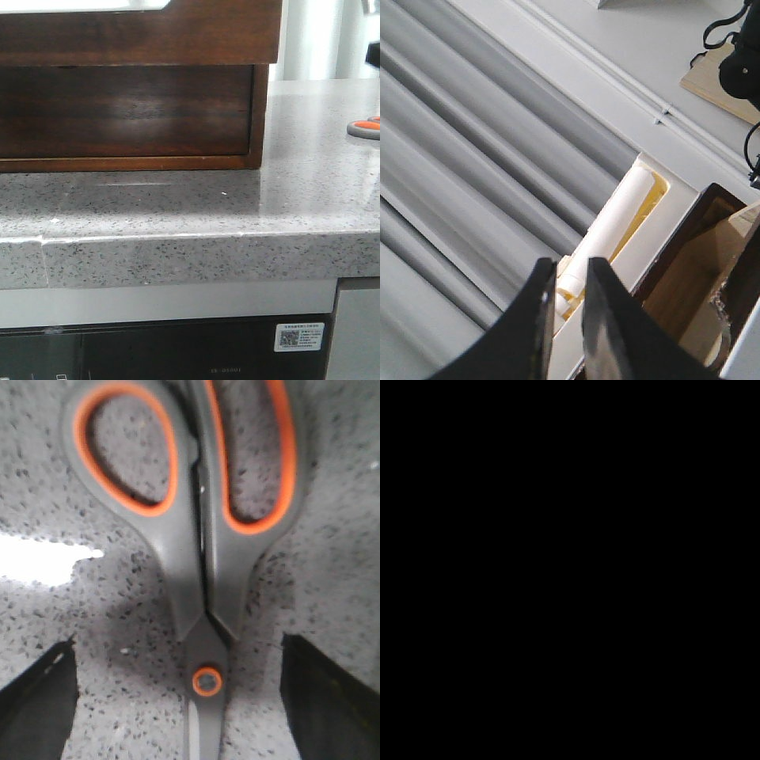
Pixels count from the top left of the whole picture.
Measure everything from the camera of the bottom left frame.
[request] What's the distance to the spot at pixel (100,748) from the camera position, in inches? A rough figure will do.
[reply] 6 in
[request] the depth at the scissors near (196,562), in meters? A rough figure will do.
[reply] 0.13 m
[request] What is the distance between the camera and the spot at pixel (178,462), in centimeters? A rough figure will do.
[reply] 12 cm
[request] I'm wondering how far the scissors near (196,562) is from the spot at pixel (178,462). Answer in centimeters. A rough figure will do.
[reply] 3 cm
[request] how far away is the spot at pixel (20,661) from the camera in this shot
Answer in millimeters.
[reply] 142 mm
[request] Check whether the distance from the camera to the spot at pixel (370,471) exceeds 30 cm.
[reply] No
